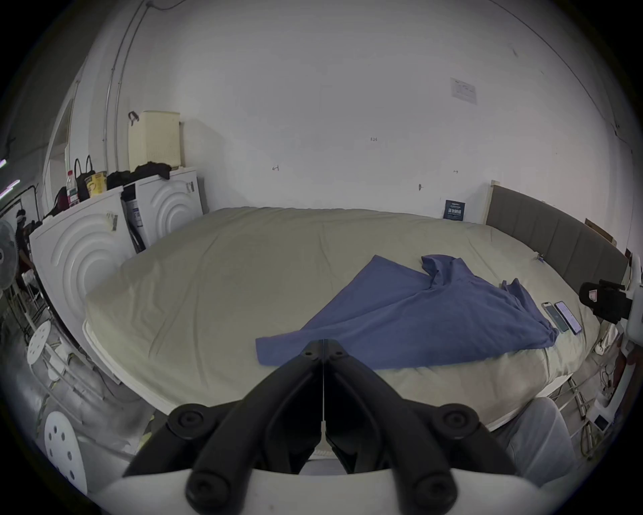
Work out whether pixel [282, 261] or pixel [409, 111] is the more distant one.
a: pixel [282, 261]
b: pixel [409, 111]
b
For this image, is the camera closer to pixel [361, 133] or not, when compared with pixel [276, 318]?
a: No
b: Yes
a
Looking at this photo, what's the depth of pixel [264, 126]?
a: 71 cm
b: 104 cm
b
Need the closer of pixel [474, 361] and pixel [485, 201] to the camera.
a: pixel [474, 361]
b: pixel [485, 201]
a
